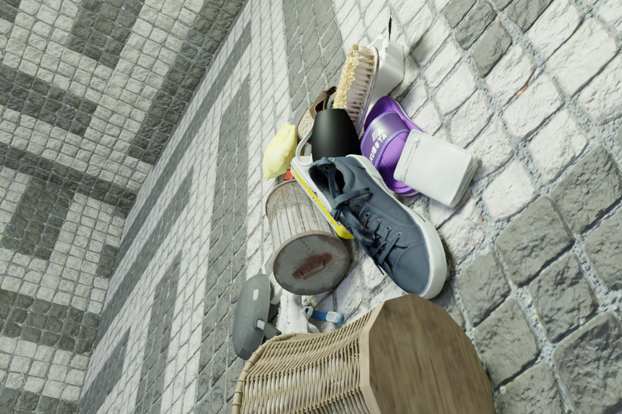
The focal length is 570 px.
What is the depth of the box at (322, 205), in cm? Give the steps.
Edges: (293, 158), (345, 239)
Physical size ≈ 17.0 cm
Size in the image = √((345 − 293)² + (239 − 158)²) = 96 px
Depth = focal length × physical size / size in the image = 570 × 17.0 / 96 = 100.9 cm
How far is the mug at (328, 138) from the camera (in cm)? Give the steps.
Edges: (302, 141), (357, 133)
Physical size ≈ 9.6 cm
Size in the image = √((357 − 302)² + (141 − 133)²) = 56 px
Depth = focal length × physical size / size in the image = 570 × 9.6 / 56 = 97.7 cm
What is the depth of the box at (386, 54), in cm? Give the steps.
Edges: (389, 16), (390, 92)
Physical size ≈ 14.4 cm
Size in the image = √((390 − 389)² + (92 − 16)²) = 76 px
Depth = focal length × physical size / size in the image = 570 × 14.4 / 76 = 108.0 cm
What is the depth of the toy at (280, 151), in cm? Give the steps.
Edges: (292, 124), (267, 180)
Physical size ≈ 15.3 cm
Size in the image = √((292 − 267)² + (180 − 124)²) = 61 px
Depth = focal length × physical size / size in the image = 570 × 15.3 / 61 = 143.0 cm
